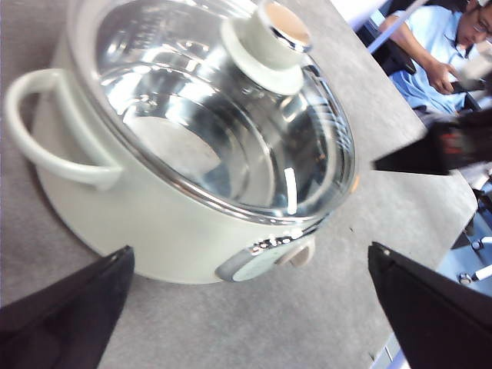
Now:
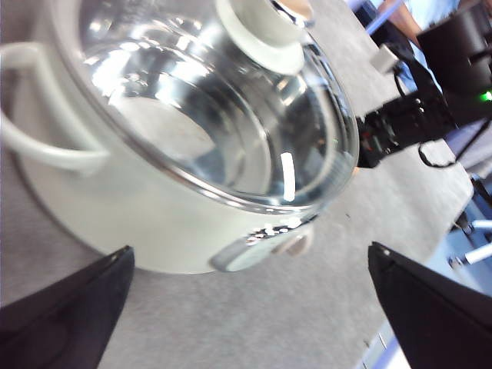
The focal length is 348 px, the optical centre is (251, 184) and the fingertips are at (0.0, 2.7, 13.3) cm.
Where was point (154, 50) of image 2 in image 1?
[163, 72]
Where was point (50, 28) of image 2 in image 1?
[69, 54]
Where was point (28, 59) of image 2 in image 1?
[49, 83]
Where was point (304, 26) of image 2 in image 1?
[303, 51]
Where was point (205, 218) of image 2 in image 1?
[211, 229]
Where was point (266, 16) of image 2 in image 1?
[266, 42]
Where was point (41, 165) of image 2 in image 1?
[59, 179]
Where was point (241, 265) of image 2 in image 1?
[246, 275]
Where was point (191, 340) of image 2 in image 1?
[198, 349]
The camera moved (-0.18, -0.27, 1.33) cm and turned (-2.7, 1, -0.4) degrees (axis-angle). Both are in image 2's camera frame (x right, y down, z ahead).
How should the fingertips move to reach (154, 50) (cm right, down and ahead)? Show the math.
Same point in image 1: (163, 72)
Lens distortion: small
Without the rotation = (163, 72) rotated by (2.7, -1, 0.4) degrees = (156, 52)
Parallax in x = 156 - 154 = 2 px, too small to triangulate
Estimated depth ≈ 32.7 cm
Right of the camera = (x - centre x) · depth / focal length = (154 - 251) · 32.7 / 348 = -9.1 cm
Down from the camera = (y - centre y) · depth / focal length = (50 - 184) · 32.7 / 348 = -12.6 cm
From the fingertips = (right, down, depth) - fingertips = (-9.1, -12.6, 32.7) - (0.0, 2.7, 13.3) = (-9.1, -15.3, 19.4) cm
Between the fingers? no
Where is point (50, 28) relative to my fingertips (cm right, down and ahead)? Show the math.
Same point in image 1: (69, 54)
Lens distortion: small
Without the rotation = (69, 54) rotated by (2.7, -1, 0.4) degrees = (59, 32)
Parallax in x = 59 - 50 = 9 px, too small to triangulate
Estimated depth ≈ 18.0 cm
Right of the camera = (x - centre x) · depth / focal length = (50 - 251) · 18.0 / 348 = -10.4 cm
Down from the camera = (y - centre y) · depth / focal length = (28 - 184) · 18.0 / 348 = -8.1 cm
From the fingertips = (right, down, depth) - fingertips = (-10.4, -8.1, 18.0) - (0.0, 2.7, 13.3) = (-10.4, -10.8, 4.7) cm
Between the fingers? no
